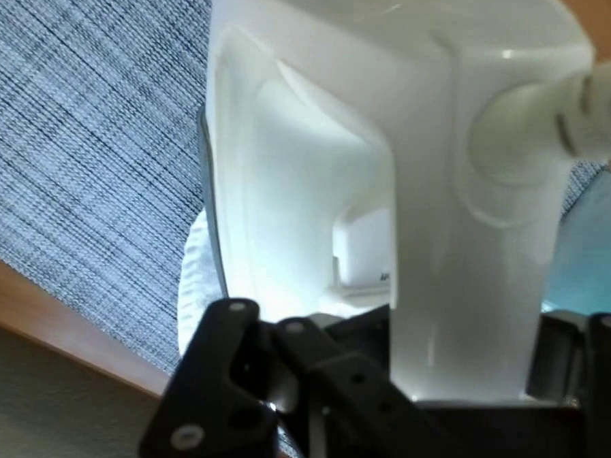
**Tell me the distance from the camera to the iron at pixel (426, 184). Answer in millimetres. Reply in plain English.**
The iron at pixel (426, 184) sits about 101 mm away.

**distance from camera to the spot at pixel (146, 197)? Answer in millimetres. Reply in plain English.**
I'd say 323 mm.

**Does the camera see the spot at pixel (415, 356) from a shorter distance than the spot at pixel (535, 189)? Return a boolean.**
false

